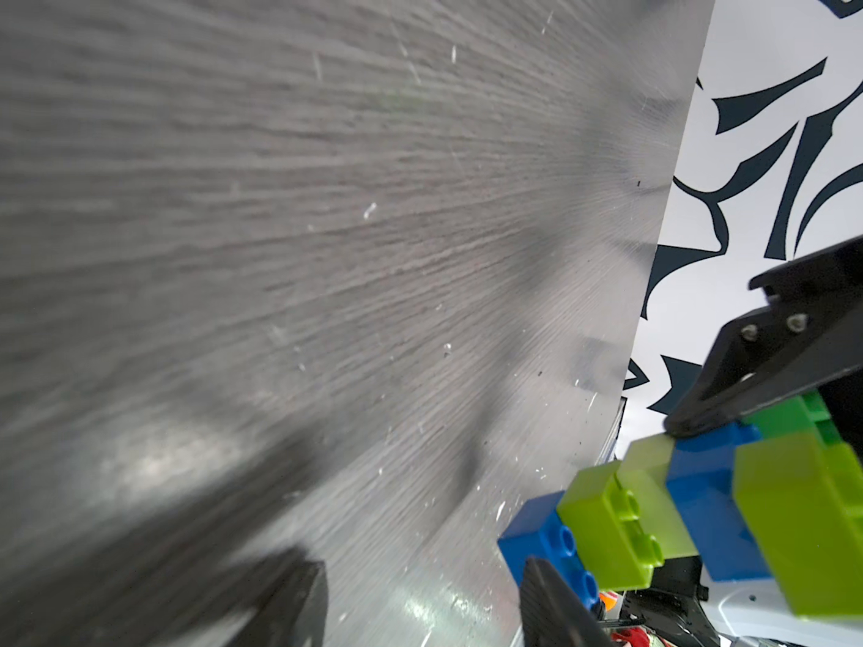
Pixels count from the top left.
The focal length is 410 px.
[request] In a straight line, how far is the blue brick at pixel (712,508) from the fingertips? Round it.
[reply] 0.09 m
